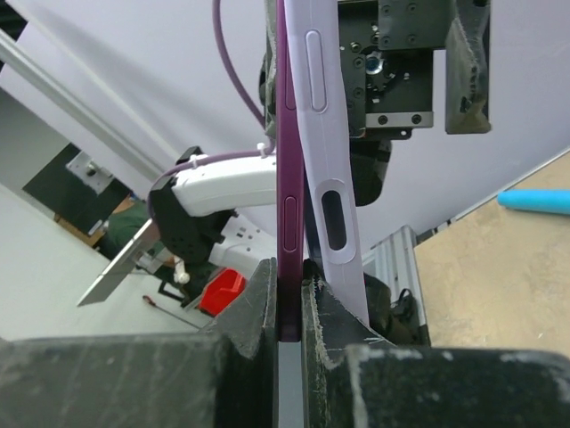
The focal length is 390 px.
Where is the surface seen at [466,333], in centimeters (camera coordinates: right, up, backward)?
(25.2, -16.5, -52.6)

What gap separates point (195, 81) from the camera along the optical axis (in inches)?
30.70

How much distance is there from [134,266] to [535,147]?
1.194 m

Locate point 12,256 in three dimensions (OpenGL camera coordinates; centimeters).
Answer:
(-178.1, -27.6, -253.9)

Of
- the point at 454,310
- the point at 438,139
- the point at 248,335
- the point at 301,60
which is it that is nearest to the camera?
the point at 248,335

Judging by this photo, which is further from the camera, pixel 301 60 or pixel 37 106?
pixel 37 106

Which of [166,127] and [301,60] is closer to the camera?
[301,60]

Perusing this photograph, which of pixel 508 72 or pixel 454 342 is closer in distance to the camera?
pixel 454 342

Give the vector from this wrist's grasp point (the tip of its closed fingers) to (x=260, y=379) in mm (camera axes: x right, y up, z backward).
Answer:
(-5, 8, 102)

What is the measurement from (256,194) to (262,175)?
2.7cm

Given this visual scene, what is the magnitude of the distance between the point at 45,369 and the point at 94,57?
0.926 meters

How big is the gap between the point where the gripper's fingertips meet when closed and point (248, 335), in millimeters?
73

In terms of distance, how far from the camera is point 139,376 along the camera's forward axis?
1.26 inches

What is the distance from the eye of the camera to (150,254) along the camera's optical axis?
4.231ft

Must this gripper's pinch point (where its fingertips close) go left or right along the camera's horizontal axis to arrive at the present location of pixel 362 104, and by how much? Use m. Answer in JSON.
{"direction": "right", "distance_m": 0.045}

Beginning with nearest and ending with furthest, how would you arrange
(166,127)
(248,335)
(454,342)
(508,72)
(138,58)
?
(248,335), (454,342), (508,72), (138,58), (166,127)

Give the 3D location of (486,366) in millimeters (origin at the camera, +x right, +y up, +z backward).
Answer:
(17, -13, -32)

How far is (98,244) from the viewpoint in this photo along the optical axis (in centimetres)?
306.2

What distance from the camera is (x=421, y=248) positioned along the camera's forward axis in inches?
28.82

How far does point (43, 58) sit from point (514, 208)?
0.972 metres

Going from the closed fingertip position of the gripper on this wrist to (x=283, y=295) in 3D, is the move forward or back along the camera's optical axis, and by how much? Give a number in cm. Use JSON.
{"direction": "back", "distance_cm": 4.6}

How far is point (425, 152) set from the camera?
2.339ft

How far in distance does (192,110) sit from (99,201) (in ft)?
1.849

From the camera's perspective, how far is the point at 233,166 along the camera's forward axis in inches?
16.96

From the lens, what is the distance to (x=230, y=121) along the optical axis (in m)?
0.809

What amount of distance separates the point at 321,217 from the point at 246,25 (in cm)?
66.2

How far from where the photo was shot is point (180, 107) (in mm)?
822
